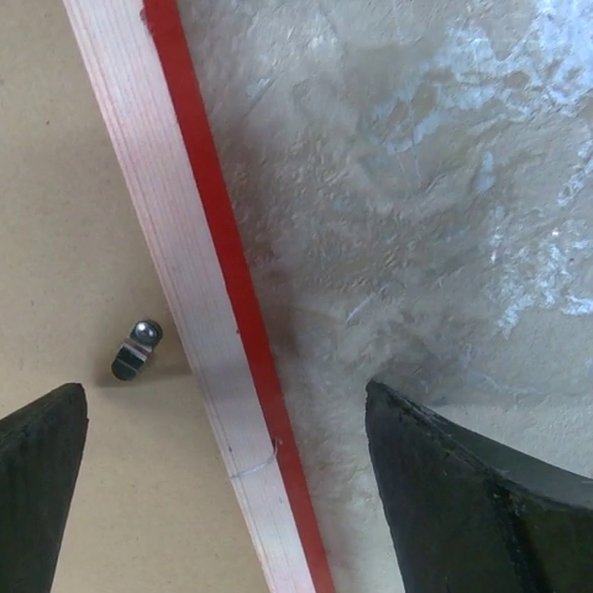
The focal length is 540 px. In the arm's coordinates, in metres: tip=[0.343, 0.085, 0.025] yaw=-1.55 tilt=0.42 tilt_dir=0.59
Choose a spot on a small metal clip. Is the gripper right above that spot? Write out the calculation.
Small metal clip: pixel (143, 339)
Going straight down, the gripper lands at: (235, 376)
Gap right in the image ≈ -0.027 m
Gap up in the image ≈ 0.011 m
Image right, in the arm's axes = (cos(yaw), sin(yaw)) = (cos(-1.55), sin(-1.55)) = (0.021, -1.000)
Image up, in the arm's axes = (-sin(yaw), cos(yaw)) = (1.000, 0.021)
Move = gap right × image right + gap up × image up = -0.027 × (0.021, -1.000) + 0.011 × (1.000, 0.021) = (0.010, 0.027) m
New position = tip + move = (0.343, 0.085) + (0.010, 0.027) = (0.353, 0.112) m
Length of the move = √(0.010² + 0.027²) = 0.029 m
Lined up (within 0.02 m)? 0.029 ≥ 0.02, so no
